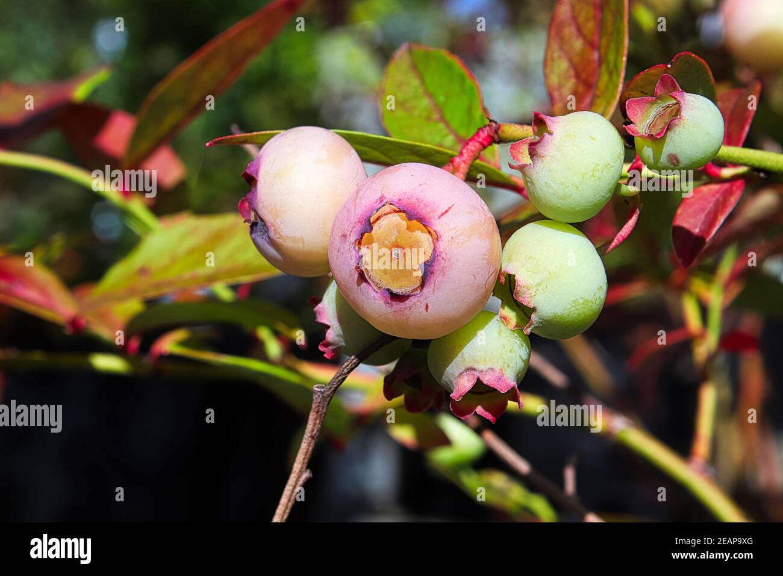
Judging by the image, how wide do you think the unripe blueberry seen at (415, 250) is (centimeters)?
1.3 cm
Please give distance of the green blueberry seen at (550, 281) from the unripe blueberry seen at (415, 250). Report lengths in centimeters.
1.1 cm
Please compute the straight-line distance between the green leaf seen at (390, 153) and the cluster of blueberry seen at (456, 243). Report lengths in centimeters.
1.8 cm
